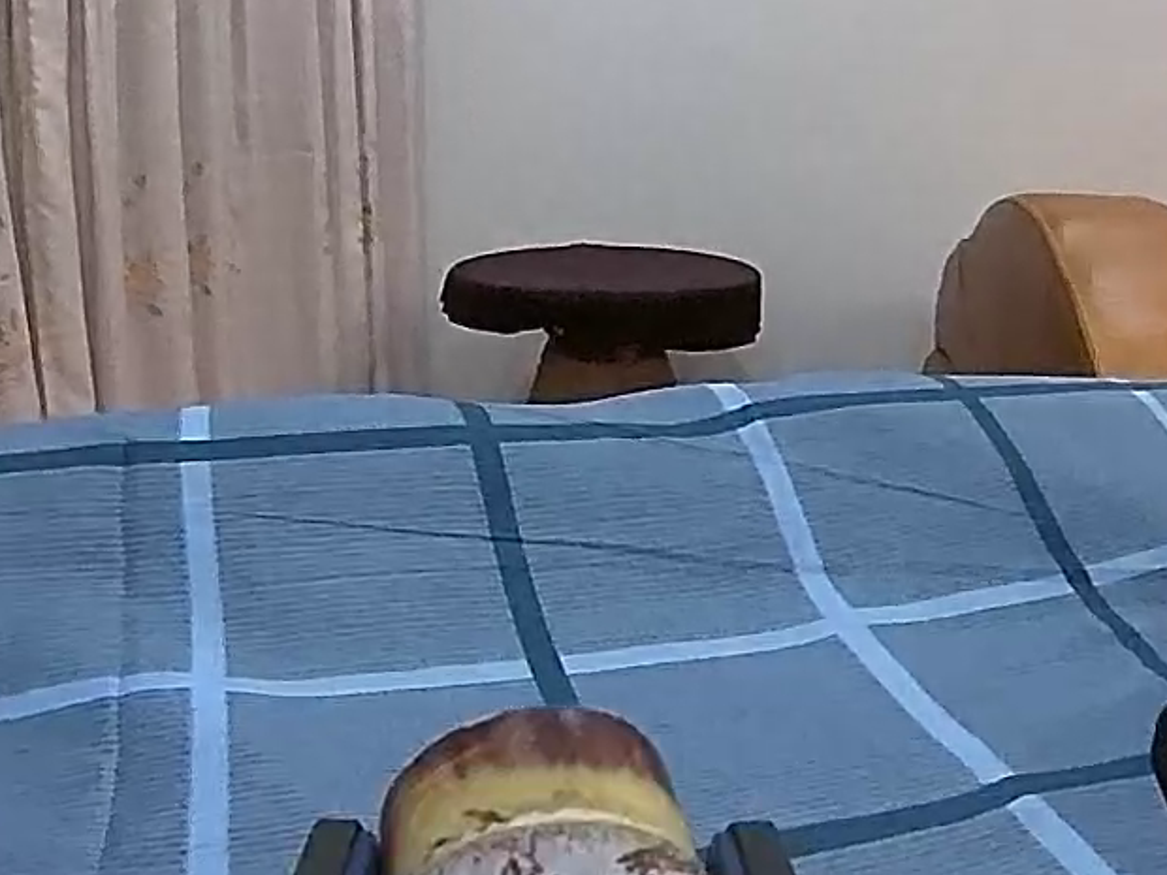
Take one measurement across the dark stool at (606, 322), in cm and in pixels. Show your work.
Physical size ~ 56.7 cm
Edges: (452, 322), (759, 322)
Apparent size = 759 - 452 = 307 px
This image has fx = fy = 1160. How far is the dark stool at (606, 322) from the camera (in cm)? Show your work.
Depth = focal length * physical size / apparent size = 1160 * 56.7 / 307 = 214.2 cm
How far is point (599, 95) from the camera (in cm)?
245.1
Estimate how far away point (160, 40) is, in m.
1.585
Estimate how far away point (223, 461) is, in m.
0.398
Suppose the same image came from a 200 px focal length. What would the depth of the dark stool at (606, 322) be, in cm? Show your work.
Depth = focal length * physical size / apparent size = 200 * 56.7 / 307 = 36.9 cm
